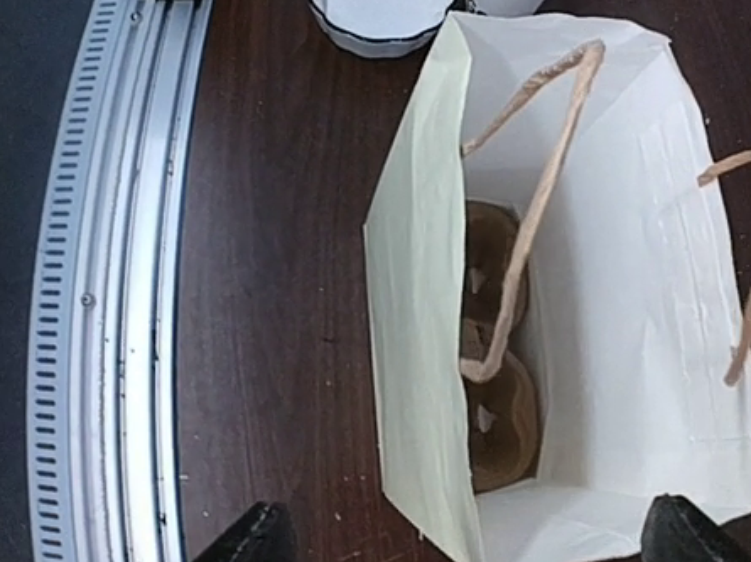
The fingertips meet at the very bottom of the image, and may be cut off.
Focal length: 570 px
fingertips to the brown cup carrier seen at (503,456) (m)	0.331
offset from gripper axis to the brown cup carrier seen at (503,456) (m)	right: 0.029, down: 0.228
